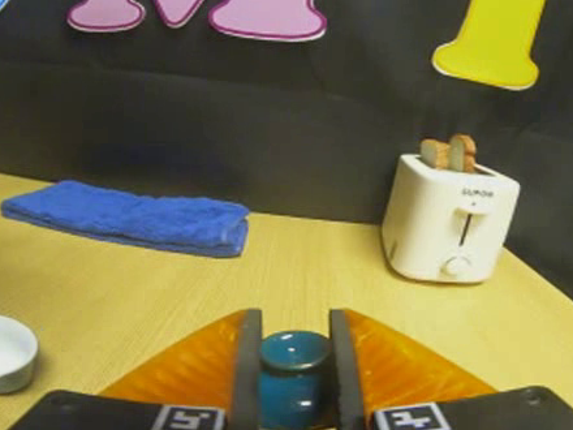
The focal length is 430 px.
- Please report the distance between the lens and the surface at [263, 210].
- Approx. 0.701m
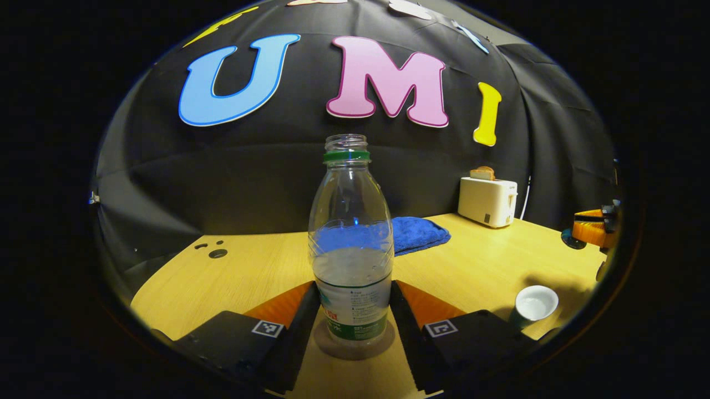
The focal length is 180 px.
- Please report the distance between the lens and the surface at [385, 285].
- Approx. 0.107m
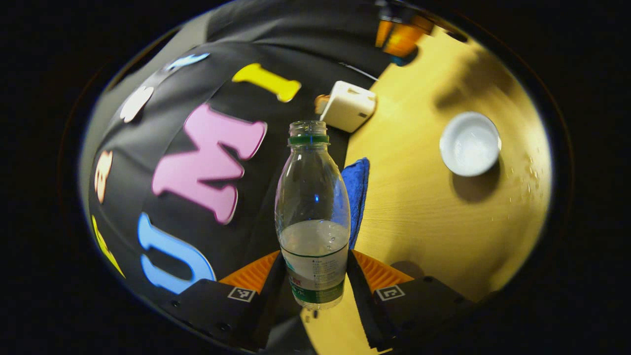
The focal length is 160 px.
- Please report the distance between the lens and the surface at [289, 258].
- Approx. 0.102m
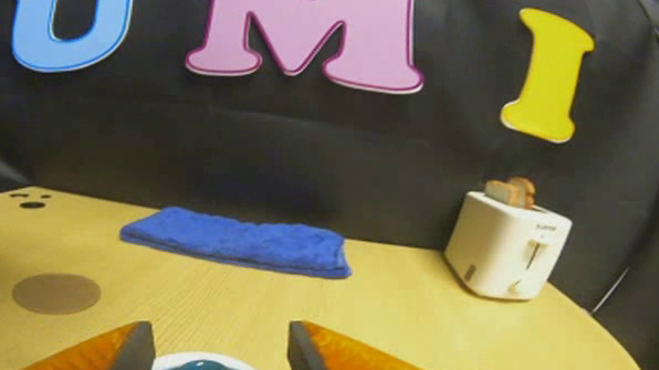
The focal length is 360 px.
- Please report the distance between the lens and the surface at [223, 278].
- Approx. 0.432m
